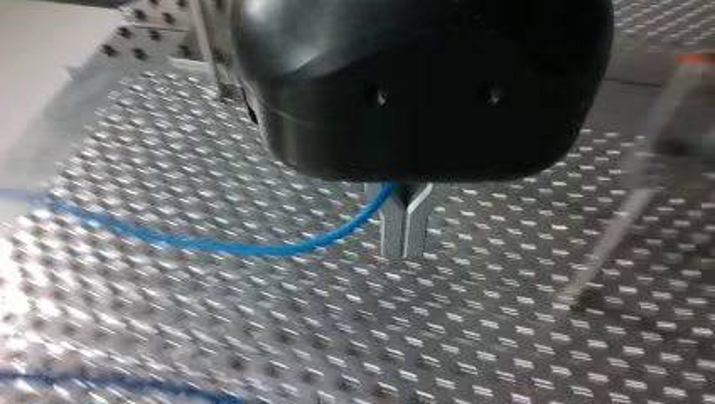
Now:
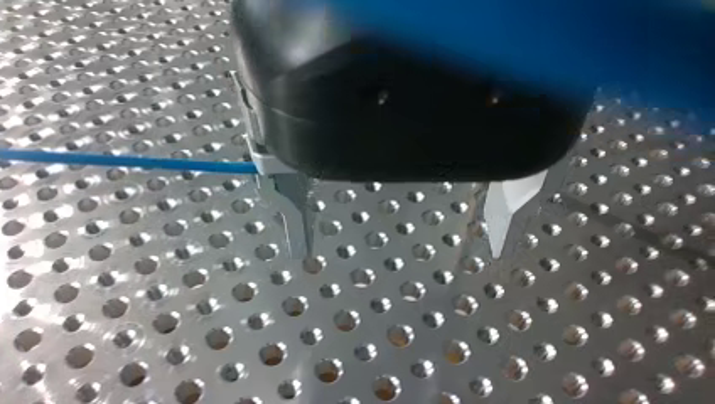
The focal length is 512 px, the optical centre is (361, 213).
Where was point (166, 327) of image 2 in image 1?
out of view
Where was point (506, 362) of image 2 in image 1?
out of view
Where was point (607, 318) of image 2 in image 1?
out of view
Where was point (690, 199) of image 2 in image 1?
out of view
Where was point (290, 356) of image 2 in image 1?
out of view
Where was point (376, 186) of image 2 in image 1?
[494, 324]
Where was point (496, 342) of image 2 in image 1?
out of view
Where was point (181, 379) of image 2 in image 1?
out of view
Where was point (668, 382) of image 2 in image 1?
out of view
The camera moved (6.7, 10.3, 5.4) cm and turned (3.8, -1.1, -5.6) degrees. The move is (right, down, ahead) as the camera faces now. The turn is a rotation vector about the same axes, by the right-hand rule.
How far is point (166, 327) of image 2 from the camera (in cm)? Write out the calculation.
In image 1: out of view, so can't triangulate
Depth ~ 18.3 cm
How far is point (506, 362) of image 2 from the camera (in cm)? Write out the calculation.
In image 1: out of view, so can't triangulate
Depth ~ 17.8 cm
